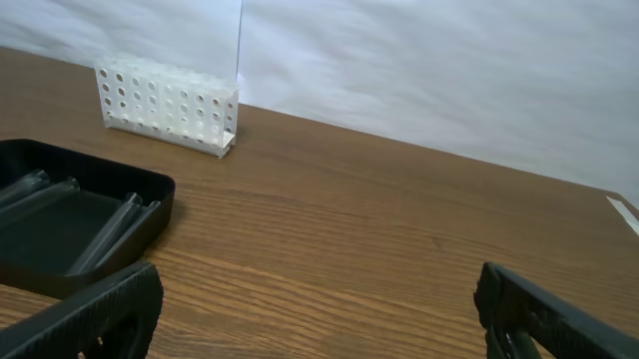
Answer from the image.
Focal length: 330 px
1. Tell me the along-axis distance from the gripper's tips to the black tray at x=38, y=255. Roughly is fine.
0.14 m
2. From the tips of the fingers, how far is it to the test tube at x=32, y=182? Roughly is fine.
0.38 m
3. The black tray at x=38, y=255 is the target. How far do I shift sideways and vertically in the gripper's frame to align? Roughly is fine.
0.24 m to the left; 0.11 m down
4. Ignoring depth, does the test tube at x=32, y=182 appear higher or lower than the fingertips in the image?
higher
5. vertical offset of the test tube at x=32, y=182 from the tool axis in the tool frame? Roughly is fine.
0.09 m down
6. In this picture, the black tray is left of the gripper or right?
left
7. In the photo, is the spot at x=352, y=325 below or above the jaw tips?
below
